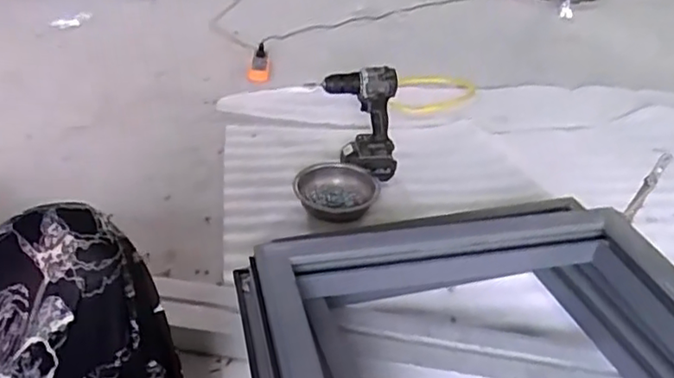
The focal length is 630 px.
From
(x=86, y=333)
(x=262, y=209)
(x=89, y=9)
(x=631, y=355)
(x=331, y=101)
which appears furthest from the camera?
(x=89, y=9)

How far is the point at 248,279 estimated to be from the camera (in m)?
0.846

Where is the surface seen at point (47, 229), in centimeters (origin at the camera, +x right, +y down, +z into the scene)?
(-20.2, 2.9, 43.9)

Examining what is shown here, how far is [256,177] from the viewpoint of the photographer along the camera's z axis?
144.3 centimetres

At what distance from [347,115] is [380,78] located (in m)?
0.322

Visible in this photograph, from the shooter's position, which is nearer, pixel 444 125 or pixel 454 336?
pixel 454 336

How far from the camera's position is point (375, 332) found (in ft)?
3.269

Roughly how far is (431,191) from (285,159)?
1.158ft

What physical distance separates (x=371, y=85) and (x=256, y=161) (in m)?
0.366

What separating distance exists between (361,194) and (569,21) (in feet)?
4.972

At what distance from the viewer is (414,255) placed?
2.777 ft

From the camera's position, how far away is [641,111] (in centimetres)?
173.1

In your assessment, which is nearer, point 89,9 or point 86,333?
point 86,333

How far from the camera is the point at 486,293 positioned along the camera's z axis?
112.3 cm

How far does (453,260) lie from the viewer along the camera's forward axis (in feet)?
2.838

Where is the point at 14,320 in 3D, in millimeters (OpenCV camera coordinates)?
(-207, 85, 404)

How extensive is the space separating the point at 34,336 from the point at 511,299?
87.4 cm

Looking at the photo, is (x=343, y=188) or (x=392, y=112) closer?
(x=343, y=188)

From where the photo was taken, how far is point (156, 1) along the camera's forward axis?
2.399 meters

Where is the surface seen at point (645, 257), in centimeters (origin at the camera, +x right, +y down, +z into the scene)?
(39.7, 8.9, 81.3)

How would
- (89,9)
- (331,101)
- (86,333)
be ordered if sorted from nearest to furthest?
(86,333), (331,101), (89,9)

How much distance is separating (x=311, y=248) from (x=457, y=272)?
0.217 m

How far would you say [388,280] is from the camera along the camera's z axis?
849mm
